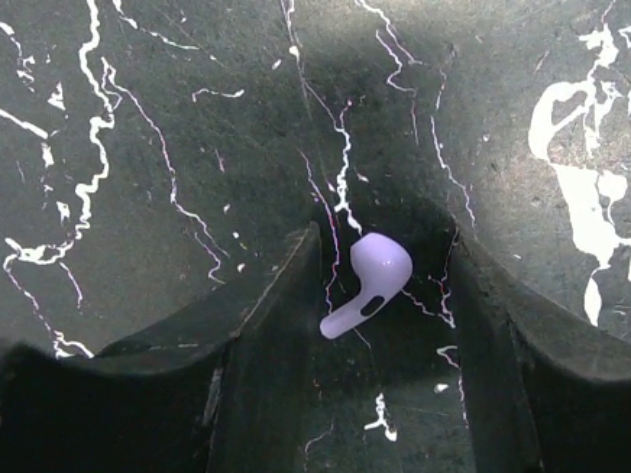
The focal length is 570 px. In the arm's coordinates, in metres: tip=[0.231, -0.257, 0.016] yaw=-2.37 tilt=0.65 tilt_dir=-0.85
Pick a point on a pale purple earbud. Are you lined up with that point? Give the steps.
Pale purple earbud: at (382, 266)
Where the gripper would land if lowered vertically: (383, 243)
Offset right in the image ≈ -0.001 m
Offset up in the image ≈ -0.006 m
Image right, in the arm's axes = (cos(yaw), sin(yaw)) = (cos(-2.37), sin(-2.37)) = (-0.717, -0.697)
Image up, in the arm's axes = (-sin(yaw), cos(yaw)) = (0.697, -0.717)
Move = offset right × image right + offset up × image up = -0.001 × (-0.717, -0.697) + (-0.006) × (0.697, -0.717) = (-0.003, 0.005) m
Target = tip + move = (0.231, -0.257) + (-0.003, 0.005) = (0.228, -0.252) m
Length of the move = √((-0.003)² + 0.005²) = 0.006 m
Lined up (within 0.02 m)? 0.006 < 0.02, so yes
